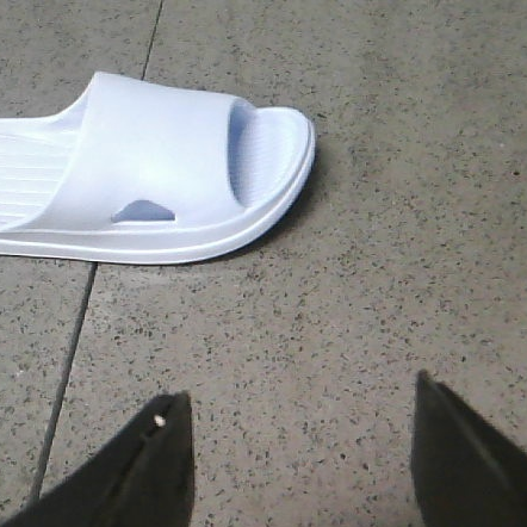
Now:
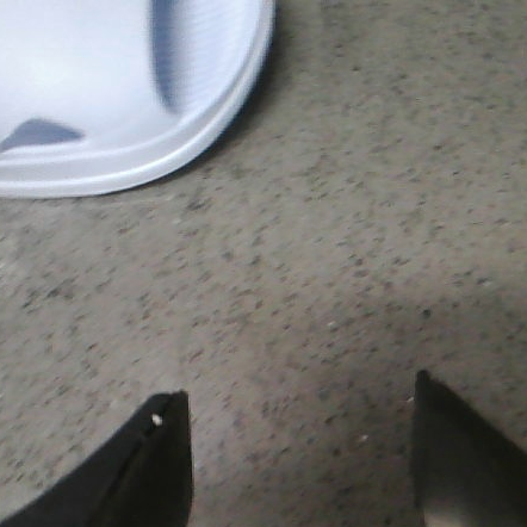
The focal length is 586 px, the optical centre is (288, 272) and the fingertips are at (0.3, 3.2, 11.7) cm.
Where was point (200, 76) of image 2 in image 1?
[260, 183]
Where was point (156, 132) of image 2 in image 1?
[226, 217]
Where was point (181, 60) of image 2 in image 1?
[247, 171]
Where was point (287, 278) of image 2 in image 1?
[324, 330]
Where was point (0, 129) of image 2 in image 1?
[115, 205]
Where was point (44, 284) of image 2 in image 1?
[131, 324]
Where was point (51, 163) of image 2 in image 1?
[147, 235]
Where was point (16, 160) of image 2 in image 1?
[121, 230]
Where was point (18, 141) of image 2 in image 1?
[127, 216]
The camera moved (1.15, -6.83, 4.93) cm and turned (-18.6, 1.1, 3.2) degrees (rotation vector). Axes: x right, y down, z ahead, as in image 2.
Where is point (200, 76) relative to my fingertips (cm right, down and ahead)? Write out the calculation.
Match in image 1: (260, 183)
Lens distortion: small
Corrected for the turn = (260, 183) rotated by (18.6, -1.1, -3.2) degrees = (234, -27)
Disparity in y = -27 - 76 = -103 px
Pixels from centre = -27 - 272 = -299 px
Depth = (focal length * move down - pixels from centre * move ahead) / disparity = (586 * (-6.83) - (-299) * 4.93) / (-103) = (-4002.38 - (-1474.07)) / (-103) = -2528.31 / (-103) = 24.5 cm
Right of the camera = (x - centre x) * depth / focal length = (200 - 288) * 24.5 / 586 = -3.7 cm
Down from the camera = (y - centre y) * depth / focal length = (76 - 272) * 24.5 / 586 = -8.2 cm
Offset = (right, down, depth) - fingertips = (-3.7, -8.2, 24.5) - (0.3, 3.2, 11.7) = (-4.0, -11.4, 12.8) cm
Between the fingers? no
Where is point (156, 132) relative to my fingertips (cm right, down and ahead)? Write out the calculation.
Match in image 1: (226, 217)
Lens distortion: small
Corrected for the turn = (226, 217) rotated by (18.6, -1.1, -3.2) degrees = (200, 16)
Disparity in y = 16 - 132 = -116 px
Pixels from centre = 16 - 272 = -256 px
Depth = (focal length * move down - pixels from centre * move ahead) / disparity = (586 * (-6.83) - (-256) * 4.93) / (-116) = (-4002.38 - (-1262.08)) / (-116) = -2740.3 / (-116) = 23.6 cm
Right of the camera = (x - centre x) * depth / focal length = (156 - 288) * 23.6 / 586 = -5.3 cm
Down from the camera = (y - centre y) * depth / focal length = (132 - 272) * 23.6 / 586 = -5.6 cm
Offset = (right, down, depth) - fingertips = (-5.3, -5.6, 23.6) - (0.3, 3.2, 11.7) = (-5.6, -8.8, 11.9) cm
Between the fingers? no
